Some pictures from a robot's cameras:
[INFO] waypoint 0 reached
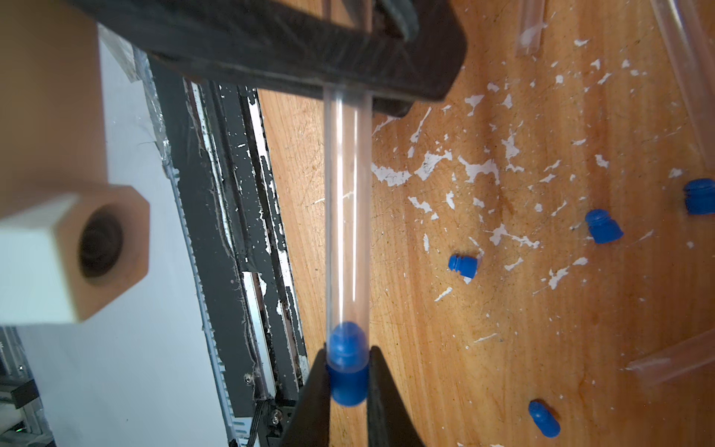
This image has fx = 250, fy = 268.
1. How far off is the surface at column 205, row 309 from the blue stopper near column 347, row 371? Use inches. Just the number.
11.2
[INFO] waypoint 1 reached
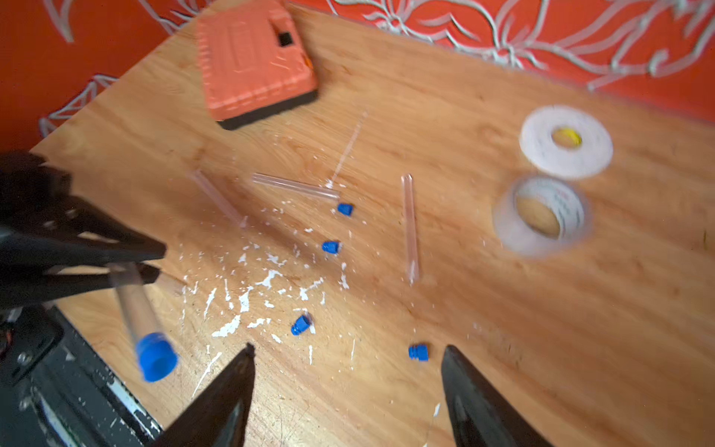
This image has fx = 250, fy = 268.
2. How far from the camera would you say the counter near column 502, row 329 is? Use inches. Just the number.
11.6
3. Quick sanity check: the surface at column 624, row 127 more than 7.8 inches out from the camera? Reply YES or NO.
YES.
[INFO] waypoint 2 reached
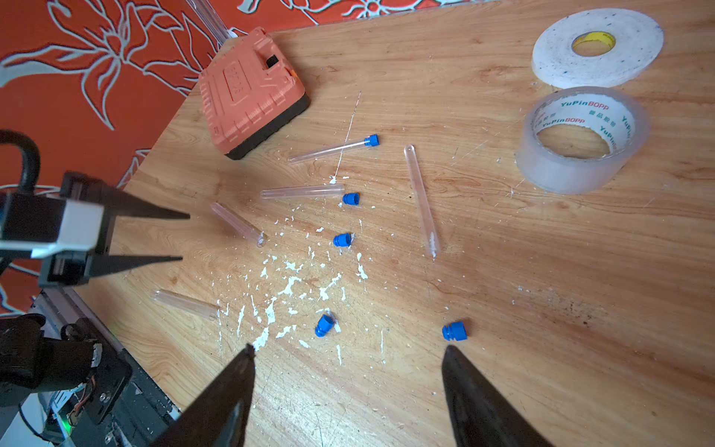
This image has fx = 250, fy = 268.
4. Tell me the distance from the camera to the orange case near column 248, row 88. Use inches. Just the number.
18.9
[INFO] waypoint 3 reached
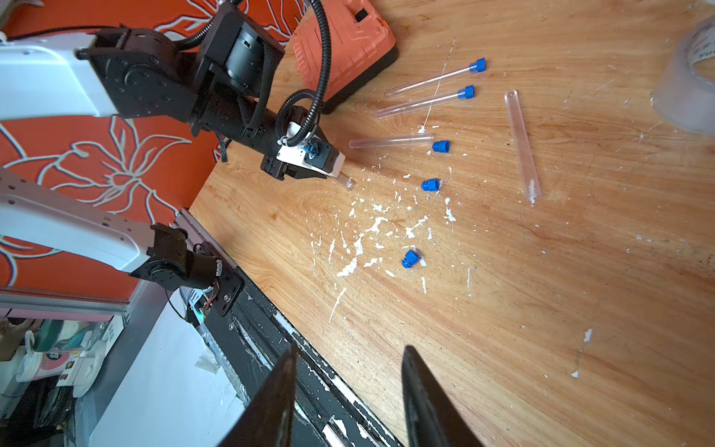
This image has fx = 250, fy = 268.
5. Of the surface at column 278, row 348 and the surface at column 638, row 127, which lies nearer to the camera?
surface at column 638, row 127
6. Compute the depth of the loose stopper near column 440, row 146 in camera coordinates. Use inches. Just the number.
13.8
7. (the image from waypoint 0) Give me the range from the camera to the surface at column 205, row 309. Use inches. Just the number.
11.8
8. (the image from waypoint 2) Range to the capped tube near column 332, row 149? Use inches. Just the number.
16.4
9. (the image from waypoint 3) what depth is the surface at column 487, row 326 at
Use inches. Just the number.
10.3
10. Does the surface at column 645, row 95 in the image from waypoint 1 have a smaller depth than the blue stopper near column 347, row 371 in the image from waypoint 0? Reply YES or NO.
NO.
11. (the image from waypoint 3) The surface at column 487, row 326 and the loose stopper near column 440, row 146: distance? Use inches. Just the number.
8.6
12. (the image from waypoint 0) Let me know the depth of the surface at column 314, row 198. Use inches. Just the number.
9.6
